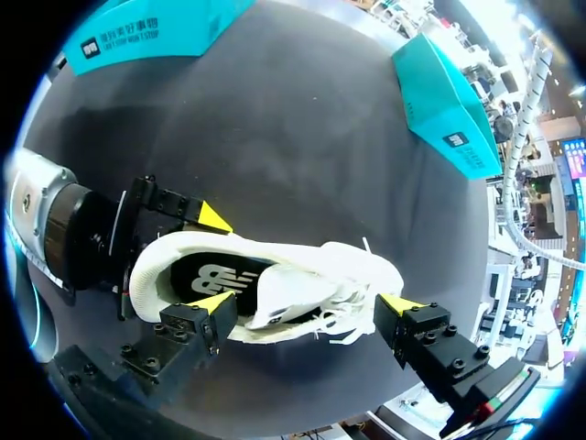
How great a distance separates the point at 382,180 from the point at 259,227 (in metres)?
0.204

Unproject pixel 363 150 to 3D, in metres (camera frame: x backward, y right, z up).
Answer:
(-0.275, 0.088, 0.116)

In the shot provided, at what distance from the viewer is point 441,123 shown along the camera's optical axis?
271 millimetres

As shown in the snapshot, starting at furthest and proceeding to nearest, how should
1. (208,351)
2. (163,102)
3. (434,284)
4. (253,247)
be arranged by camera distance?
(434,284)
(163,102)
(253,247)
(208,351)

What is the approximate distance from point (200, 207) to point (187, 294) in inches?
3.09

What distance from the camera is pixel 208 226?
0.159 m

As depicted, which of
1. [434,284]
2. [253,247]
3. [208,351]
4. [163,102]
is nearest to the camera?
[208,351]

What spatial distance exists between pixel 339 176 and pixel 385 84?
0.931ft

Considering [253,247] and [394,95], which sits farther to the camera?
[394,95]

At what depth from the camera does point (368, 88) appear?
0.294m

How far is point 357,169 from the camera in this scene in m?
0.268

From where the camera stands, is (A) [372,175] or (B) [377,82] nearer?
(A) [372,175]

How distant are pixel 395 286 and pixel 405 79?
46.3cm

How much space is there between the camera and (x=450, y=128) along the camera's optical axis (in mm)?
277

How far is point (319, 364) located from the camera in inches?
9.18

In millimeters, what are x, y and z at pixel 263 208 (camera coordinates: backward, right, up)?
(-215, -49, 19)

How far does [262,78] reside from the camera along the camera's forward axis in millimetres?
217

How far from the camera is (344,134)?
0.263 m

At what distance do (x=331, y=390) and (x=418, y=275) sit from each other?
267 mm

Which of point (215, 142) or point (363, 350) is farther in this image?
point (363, 350)

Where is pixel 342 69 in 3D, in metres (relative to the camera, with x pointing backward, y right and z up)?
(-0.275, 0.070, 0.299)

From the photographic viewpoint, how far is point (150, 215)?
0.164 m

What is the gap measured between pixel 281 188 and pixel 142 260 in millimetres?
171
